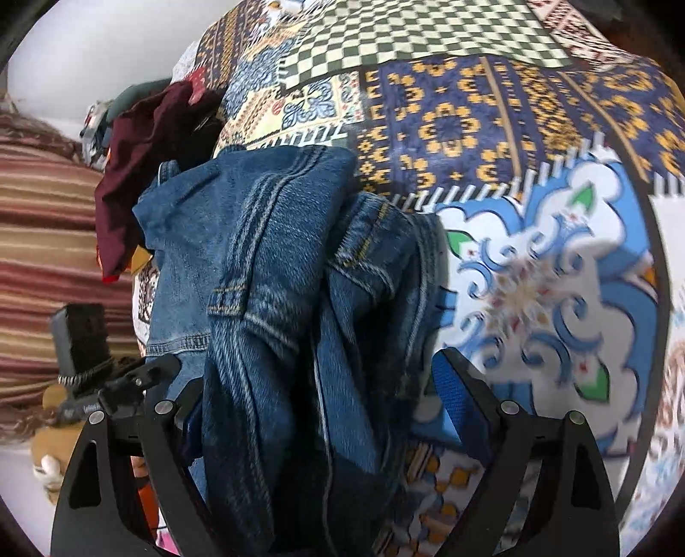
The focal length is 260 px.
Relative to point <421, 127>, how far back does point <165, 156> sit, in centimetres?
11.5 centimeters
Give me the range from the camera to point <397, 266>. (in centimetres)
10.6 centimeters
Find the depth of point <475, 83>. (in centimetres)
10.2 centimeters
